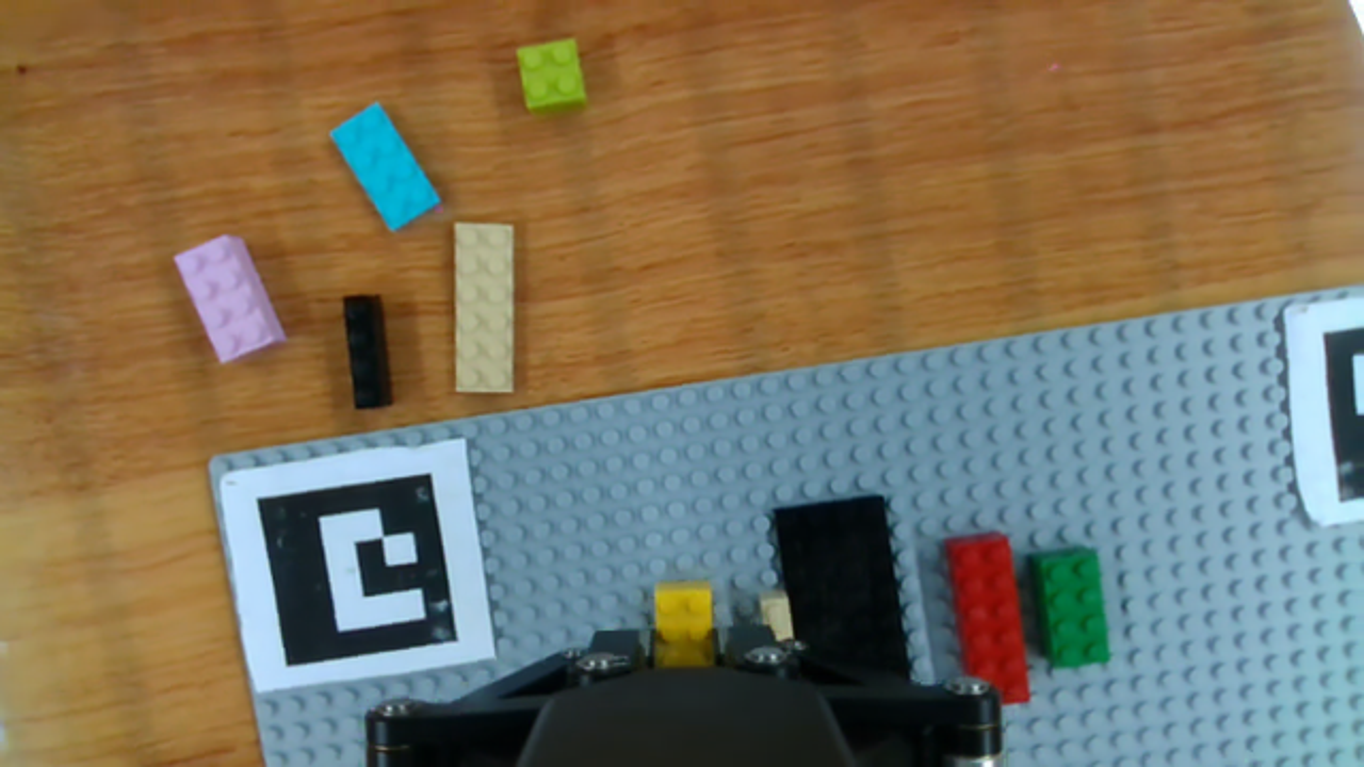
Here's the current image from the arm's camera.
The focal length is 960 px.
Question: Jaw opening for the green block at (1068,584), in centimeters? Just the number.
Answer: 1.8

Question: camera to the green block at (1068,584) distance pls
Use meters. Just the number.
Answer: 0.273

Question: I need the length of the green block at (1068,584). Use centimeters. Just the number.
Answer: 3.3

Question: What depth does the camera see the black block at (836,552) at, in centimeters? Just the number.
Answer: 27.8

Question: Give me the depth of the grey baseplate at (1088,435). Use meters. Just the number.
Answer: 0.282

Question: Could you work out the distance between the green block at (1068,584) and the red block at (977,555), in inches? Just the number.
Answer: 1.1

